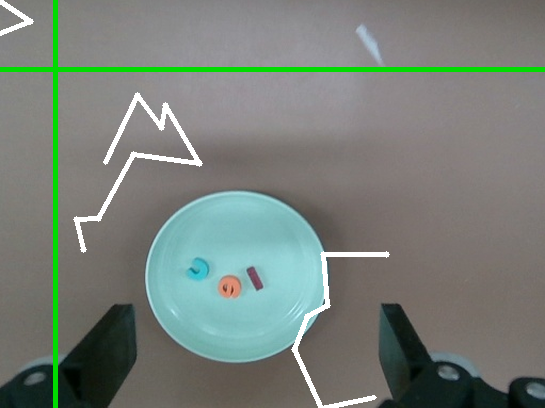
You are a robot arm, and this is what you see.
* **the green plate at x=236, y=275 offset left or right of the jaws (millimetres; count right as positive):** -45
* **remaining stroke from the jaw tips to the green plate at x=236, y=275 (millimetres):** 296
